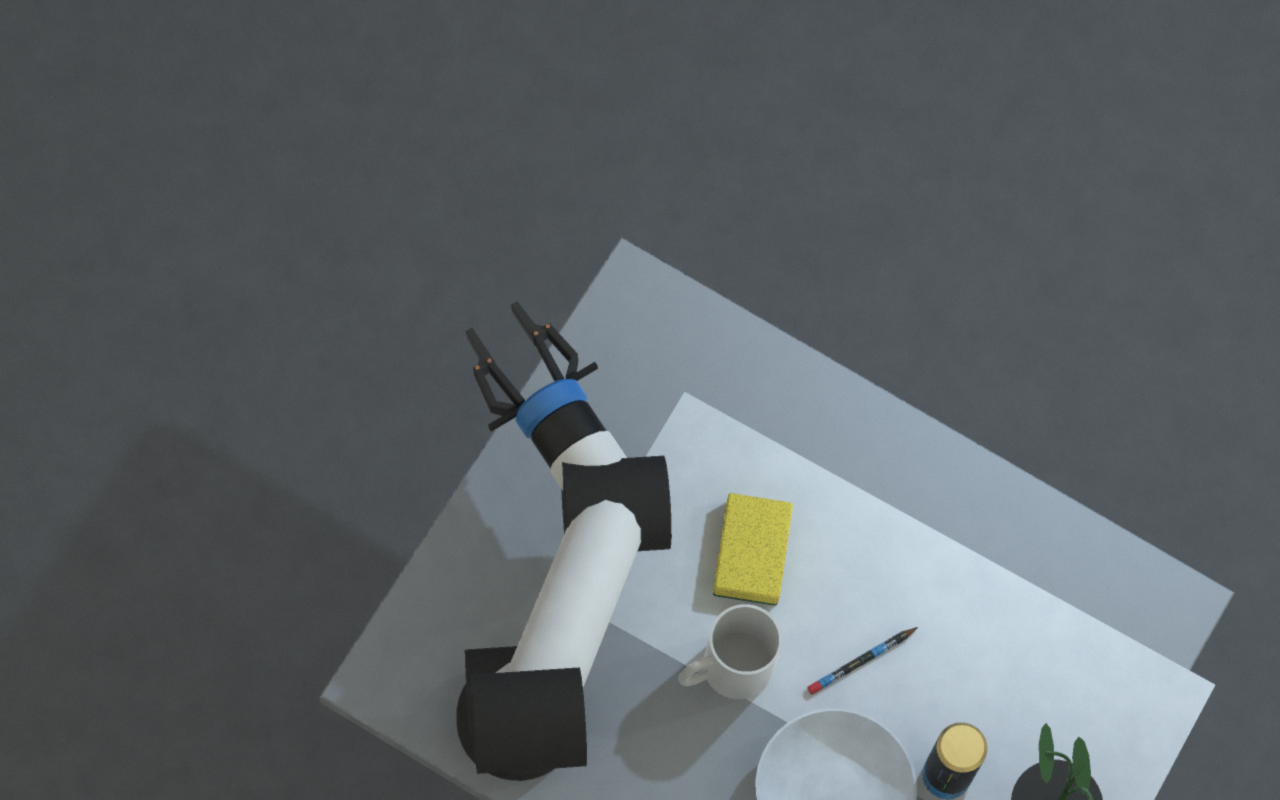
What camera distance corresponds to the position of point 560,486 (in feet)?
12.99

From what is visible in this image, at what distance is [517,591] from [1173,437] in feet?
3.80

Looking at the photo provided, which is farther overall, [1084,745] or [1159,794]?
[1159,794]

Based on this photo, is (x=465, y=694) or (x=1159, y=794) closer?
(x=465, y=694)

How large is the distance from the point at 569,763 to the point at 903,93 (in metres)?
1.57

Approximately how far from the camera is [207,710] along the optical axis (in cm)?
468.3

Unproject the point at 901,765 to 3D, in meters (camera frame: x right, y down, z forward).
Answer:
(0.278, 0.388, 3.990)

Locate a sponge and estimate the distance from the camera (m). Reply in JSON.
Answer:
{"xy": [752, 549], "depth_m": 4.059}

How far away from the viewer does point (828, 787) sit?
4006 mm

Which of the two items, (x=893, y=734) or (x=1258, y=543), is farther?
(x=1258, y=543)

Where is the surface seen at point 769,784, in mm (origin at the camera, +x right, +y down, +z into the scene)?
(137, 408, 3985)

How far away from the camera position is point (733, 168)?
4.96m

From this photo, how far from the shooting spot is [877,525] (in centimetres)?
410.8

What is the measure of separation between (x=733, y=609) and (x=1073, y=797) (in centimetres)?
40.6

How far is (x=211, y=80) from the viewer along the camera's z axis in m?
4.96

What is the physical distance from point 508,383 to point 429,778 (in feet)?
2.77

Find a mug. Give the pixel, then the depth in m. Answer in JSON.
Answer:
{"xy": [738, 653], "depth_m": 4.049}

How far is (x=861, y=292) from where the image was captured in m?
4.91

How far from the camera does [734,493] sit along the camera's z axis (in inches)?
160.67
